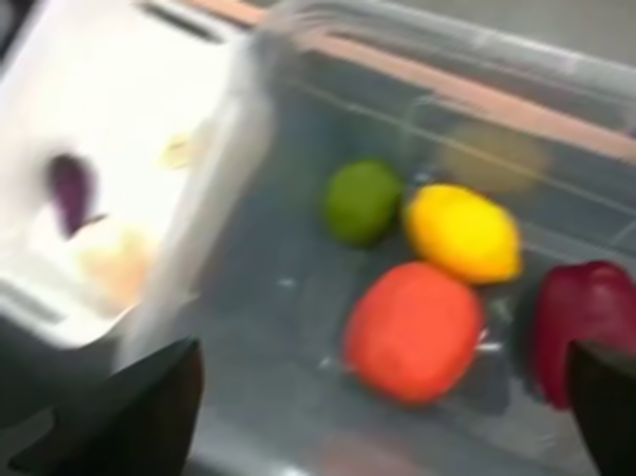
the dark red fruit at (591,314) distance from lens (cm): 28.0
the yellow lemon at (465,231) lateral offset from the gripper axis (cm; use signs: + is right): 5.5
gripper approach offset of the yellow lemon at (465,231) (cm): 19.3
